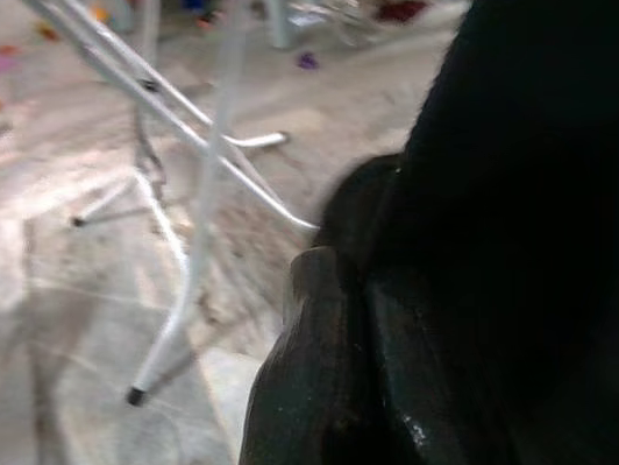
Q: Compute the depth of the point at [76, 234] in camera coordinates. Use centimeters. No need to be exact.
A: 118
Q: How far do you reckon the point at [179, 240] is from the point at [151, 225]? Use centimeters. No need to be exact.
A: 9
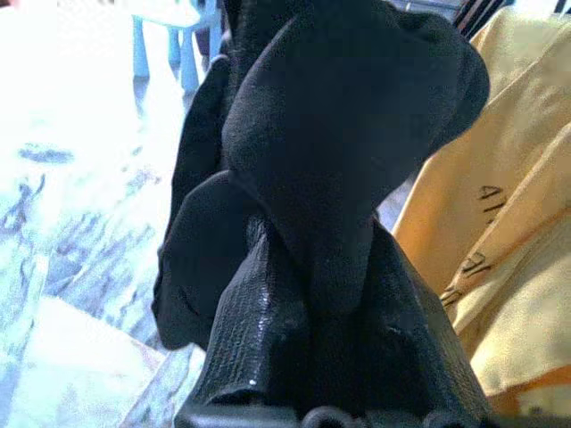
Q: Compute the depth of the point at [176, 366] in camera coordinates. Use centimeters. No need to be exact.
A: 78
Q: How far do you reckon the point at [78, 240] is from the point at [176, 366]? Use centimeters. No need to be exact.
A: 45
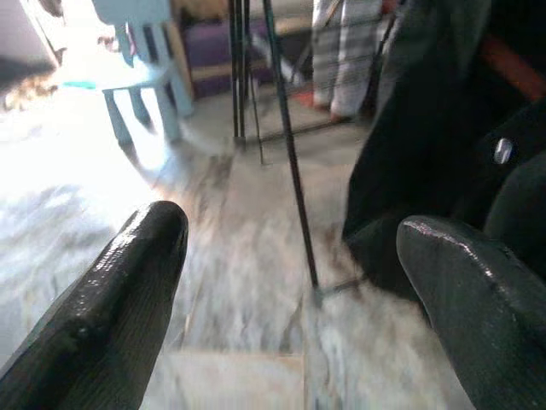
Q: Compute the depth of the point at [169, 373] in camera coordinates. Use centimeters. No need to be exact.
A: 82
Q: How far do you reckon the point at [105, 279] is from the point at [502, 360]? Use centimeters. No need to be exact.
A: 7
